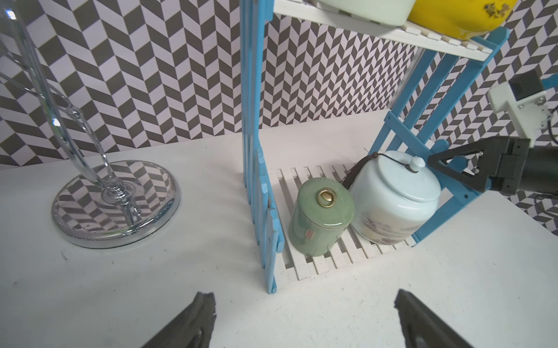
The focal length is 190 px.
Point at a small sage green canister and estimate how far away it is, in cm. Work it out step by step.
Pixel: (324, 207)
Edges: (311, 255), (333, 180)
Apparent span = sqrt((333 - 311)**2 + (255 - 180)**2) = 78 px
Actual span ~ 11.5 cm
Depth = focal length * actual span / apparent span = 190 * 11.5 / 78 = 28.0 cm
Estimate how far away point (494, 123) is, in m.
0.594
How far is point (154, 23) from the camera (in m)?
0.285
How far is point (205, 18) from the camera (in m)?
0.312
